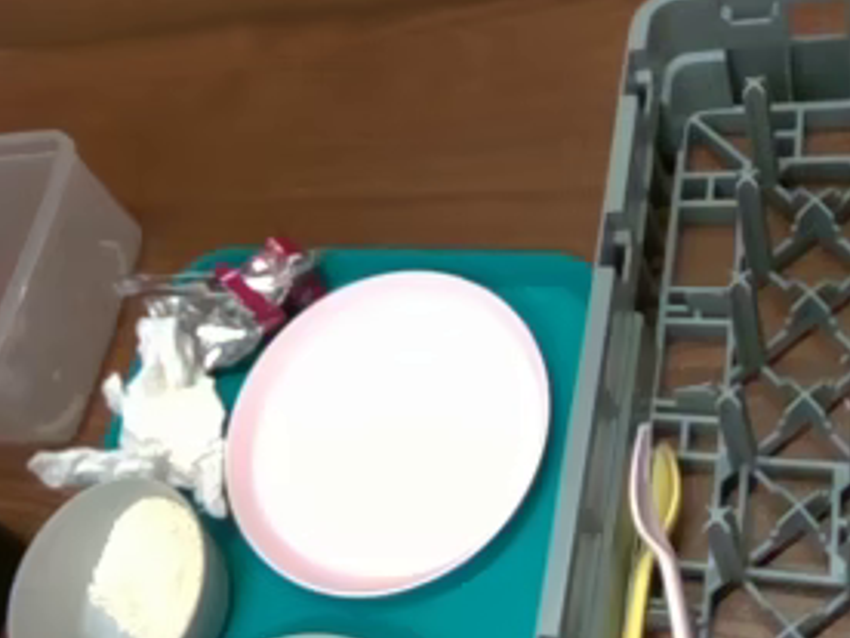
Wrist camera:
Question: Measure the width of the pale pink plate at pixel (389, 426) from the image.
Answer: 18.6 cm

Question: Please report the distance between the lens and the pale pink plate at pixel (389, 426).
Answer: 55.0 cm

